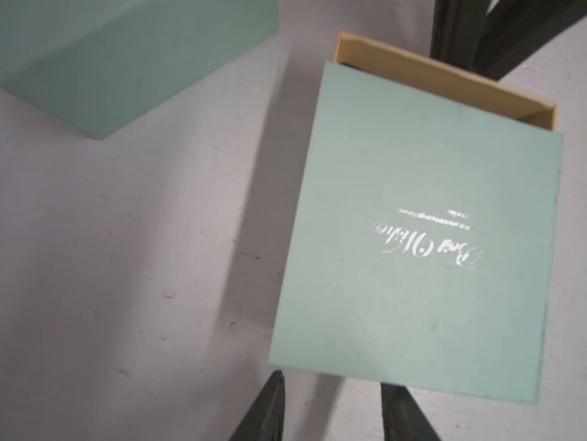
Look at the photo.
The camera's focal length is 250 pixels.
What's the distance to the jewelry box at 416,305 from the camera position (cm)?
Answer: 8.1
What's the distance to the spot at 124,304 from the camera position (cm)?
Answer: 10.5
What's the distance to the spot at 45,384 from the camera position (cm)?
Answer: 10.2
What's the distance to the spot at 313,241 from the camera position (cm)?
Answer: 8.1
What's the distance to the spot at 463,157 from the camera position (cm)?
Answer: 8.7
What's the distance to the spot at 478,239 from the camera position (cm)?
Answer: 8.5
